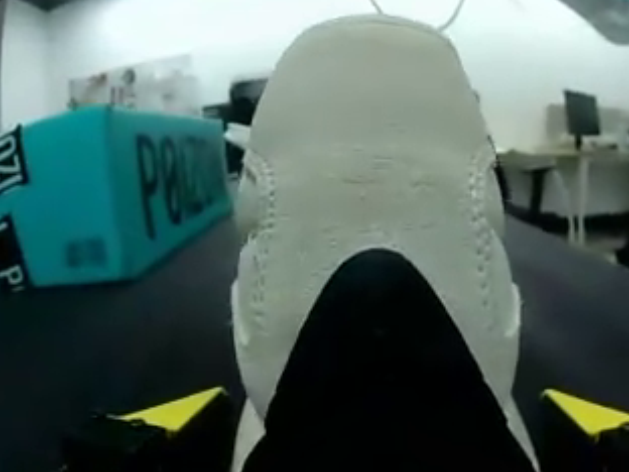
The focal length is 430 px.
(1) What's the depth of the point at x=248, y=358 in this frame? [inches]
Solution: 3.5 inches
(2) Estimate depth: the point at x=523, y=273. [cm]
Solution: 27.7 centimetres
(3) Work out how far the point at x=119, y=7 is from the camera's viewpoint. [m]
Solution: 3.096 metres
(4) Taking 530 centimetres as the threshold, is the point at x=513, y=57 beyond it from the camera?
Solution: no
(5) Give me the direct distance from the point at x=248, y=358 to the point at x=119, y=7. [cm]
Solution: 403.1 centimetres
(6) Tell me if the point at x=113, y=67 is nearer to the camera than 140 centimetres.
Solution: no
